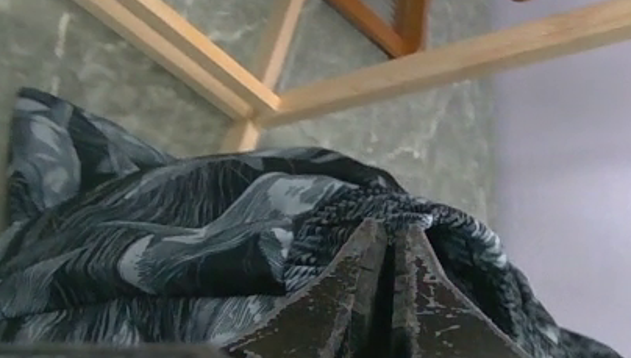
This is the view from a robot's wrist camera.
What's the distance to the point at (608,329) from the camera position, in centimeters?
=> 80.2 cm
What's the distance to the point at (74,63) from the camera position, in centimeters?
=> 44.3 cm
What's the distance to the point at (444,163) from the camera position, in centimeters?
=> 78.1 cm
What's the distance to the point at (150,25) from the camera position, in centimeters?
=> 44.8 cm
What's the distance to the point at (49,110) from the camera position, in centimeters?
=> 41.5 cm
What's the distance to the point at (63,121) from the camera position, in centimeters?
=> 41.5 cm
